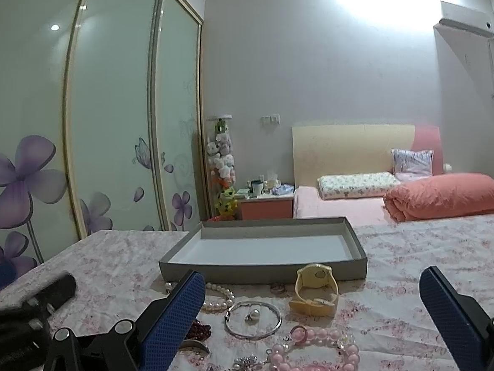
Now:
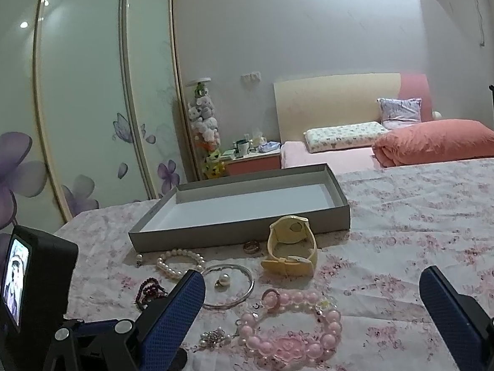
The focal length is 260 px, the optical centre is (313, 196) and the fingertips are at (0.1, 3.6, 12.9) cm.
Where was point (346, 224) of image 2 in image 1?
[363, 274]
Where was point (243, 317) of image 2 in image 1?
[274, 347]
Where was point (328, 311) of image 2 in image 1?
[348, 345]
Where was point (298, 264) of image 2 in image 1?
[322, 306]
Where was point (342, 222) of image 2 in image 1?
[360, 272]
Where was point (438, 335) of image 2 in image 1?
[439, 367]
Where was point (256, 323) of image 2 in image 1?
[285, 353]
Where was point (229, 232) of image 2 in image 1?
[256, 273]
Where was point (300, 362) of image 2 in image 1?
out of view
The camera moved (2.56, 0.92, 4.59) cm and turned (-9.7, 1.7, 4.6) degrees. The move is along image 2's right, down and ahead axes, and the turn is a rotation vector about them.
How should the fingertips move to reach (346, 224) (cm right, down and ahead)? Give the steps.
Match in image 1: (363, 274)
Lens distortion: too large to triangulate
Depth ≈ 33.3 cm
Right of the camera = (x - centre x) × depth / focal length = (346 - 313) × 33.3 / 260 = 4.2 cm
Down from the camera = (y - centre y) × depth / focal length = (224 - 196) × 33.3 / 260 = 3.6 cm
Offset = (right, down, depth) - fingertips = (4.2, 3.6, 33.3) - (0.1, 3.6, 12.9) = (4.1, 0.0, 20.4) cm
Would the fingertips close on that exact spot? no
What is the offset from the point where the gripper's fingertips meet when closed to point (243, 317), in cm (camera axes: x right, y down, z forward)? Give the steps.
Match in image 1: (274, 347)
Lens distortion: too large to triangulate
Depth ≈ 20.7 cm
Right of the camera ≈ -6.2 cm
Down from the camera ≈ 10.8 cm
Offset = (right, down, depth) - fingertips = (-6.2, 10.8, 20.7) - (0.1, 3.6, 12.9) = (-6.3, 7.2, 7.8) cm
Would the fingertips close on that exact spot? no
